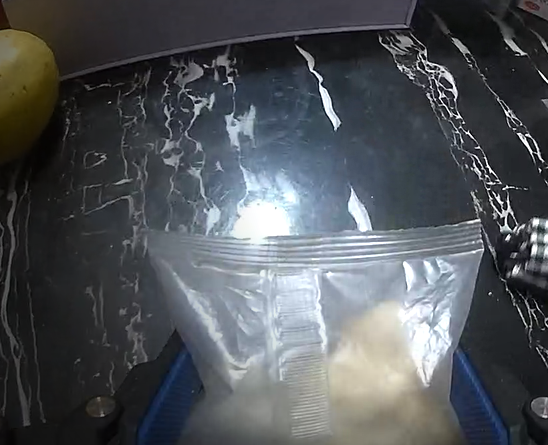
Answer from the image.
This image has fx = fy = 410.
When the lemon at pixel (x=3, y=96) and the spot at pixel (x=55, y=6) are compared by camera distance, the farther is the spot at pixel (x=55, y=6).
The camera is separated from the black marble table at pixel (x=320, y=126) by 17.4 centimetres.
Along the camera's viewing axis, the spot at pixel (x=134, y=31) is 18.1 centimetres out.
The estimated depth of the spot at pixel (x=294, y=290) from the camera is 9.5 centimetres.
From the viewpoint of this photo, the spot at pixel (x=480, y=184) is 16.0 centimetres away.
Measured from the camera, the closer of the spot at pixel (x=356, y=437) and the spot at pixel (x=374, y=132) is the spot at pixel (x=356, y=437).
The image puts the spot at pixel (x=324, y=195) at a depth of 15.5 centimetres.
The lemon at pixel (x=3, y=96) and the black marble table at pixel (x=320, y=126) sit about 13.6 centimetres from each other.
